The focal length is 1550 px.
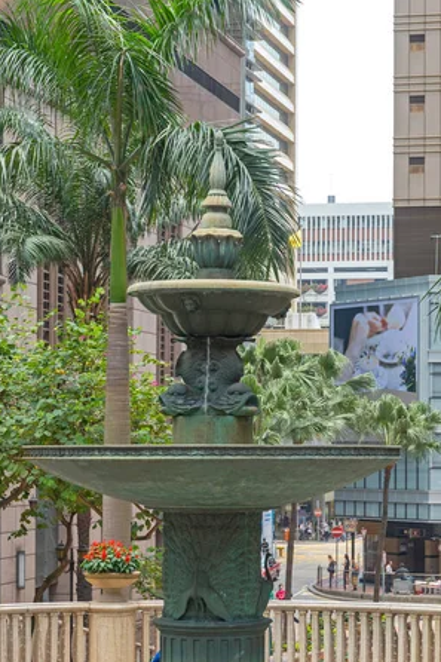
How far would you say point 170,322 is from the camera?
14033 millimetres

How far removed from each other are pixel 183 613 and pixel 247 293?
2.88 metres

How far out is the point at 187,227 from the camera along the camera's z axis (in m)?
55.9

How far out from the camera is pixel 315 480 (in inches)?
508

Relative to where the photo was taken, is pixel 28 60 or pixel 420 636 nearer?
pixel 420 636

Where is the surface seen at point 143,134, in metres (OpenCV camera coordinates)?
(-1.07, -2.73, 21.61)

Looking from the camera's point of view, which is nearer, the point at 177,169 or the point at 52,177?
the point at 177,169

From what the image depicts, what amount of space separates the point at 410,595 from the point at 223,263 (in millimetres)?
51431

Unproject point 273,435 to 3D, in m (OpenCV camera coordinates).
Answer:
(1.81, 3.55, 52.67)

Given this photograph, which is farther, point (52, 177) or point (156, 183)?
point (52, 177)

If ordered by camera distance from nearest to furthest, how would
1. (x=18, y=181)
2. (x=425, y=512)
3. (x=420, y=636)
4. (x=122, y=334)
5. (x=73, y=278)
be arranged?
1. (x=420, y=636)
2. (x=122, y=334)
3. (x=18, y=181)
4. (x=73, y=278)
5. (x=425, y=512)

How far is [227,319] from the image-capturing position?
13.8m

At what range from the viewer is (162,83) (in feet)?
70.5

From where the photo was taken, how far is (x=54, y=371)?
90.1 feet

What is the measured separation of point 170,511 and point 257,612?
1.20m

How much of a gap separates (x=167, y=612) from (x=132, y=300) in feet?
116

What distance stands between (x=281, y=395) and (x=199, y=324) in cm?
4036

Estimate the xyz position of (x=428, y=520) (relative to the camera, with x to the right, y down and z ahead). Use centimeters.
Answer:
(1050, 956, 7821)

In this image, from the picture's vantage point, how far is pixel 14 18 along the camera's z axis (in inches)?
880

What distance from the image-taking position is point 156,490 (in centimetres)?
1287

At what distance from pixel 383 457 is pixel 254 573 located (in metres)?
1.61

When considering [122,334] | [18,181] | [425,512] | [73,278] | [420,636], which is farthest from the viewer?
[425,512]

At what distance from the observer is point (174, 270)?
31.4 metres
